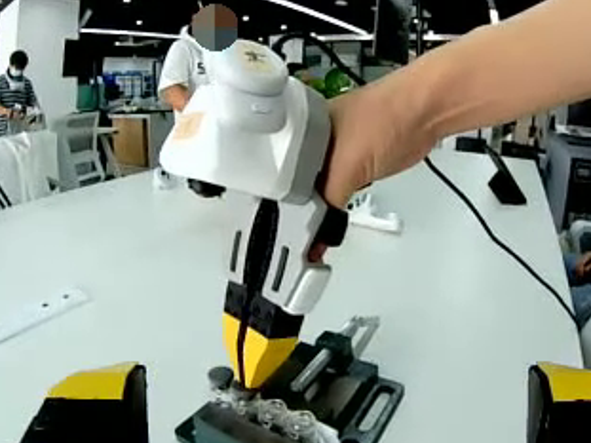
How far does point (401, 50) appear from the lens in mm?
1872

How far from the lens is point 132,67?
5612mm

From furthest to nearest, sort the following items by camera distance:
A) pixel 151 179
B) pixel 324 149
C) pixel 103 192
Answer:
1. pixel 151 179
2. pixel 103 192
3. pixel 324 149

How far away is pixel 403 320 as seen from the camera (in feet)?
1.444

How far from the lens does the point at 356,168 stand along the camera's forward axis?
0.699 feet

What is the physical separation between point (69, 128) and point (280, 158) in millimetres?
3177

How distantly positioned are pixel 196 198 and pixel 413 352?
27.93 inches

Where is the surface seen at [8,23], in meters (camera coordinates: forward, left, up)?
(3.936, 4.057, 2.606)

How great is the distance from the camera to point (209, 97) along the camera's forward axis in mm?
182

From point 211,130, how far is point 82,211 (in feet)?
2.649

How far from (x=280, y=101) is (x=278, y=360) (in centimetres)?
15.5

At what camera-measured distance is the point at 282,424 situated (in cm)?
23.6

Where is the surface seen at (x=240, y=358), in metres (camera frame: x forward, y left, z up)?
(0.250, 0.037, -0.090)

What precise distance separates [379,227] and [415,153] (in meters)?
0.505

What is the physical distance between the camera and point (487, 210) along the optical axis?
0.830 m

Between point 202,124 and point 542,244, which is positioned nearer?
point 202,124

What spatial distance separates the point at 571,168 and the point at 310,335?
2.437 metres

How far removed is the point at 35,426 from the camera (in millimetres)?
70

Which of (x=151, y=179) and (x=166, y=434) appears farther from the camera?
(x=151, y=179)

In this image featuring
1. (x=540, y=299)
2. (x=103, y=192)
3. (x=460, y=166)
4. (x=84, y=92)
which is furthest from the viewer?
(x=84, y=92)

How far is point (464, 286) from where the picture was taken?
0.510m

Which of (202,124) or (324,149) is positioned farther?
(324,149)

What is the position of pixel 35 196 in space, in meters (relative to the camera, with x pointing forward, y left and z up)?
(0.938, 0.729, 0.056)
